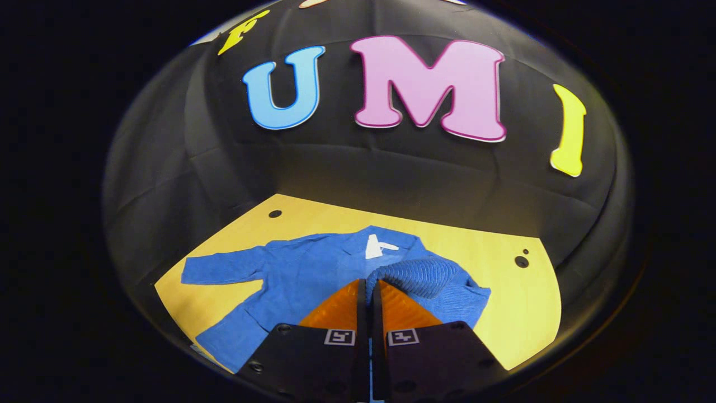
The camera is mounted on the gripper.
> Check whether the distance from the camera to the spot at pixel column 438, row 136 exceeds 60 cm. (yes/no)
No.
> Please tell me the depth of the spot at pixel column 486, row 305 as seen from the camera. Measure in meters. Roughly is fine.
Estimated at 0.26 m.
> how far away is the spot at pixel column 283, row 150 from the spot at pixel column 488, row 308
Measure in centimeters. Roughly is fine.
Best guess: 78 cm.
